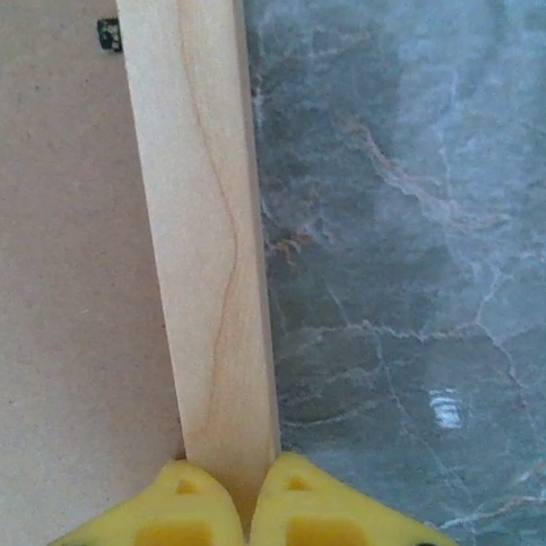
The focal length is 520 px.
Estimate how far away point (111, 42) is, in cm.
8.0
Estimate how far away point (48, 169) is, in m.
0.088
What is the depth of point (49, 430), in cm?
10.6
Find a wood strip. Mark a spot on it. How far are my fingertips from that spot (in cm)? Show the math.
Where the fingertips would meet: at (252, 487), depth ~ 9.3 cm
Wood strip: at (182, 28), depth ~ 6.9 cm
Forward = object depth - fingertip depth = 6.9 - 9.3 = -2.4 cm
Right of the fingertips ~ -1.0 cm
Down from the fingertips ~ -7.1 cm
Straight-line distance = sqrt(forward**2 + right**2 + down**2) = sqrt((-2.4)**2 + (-1.0)**2 + (-7.1)**2) = 7.6 cm
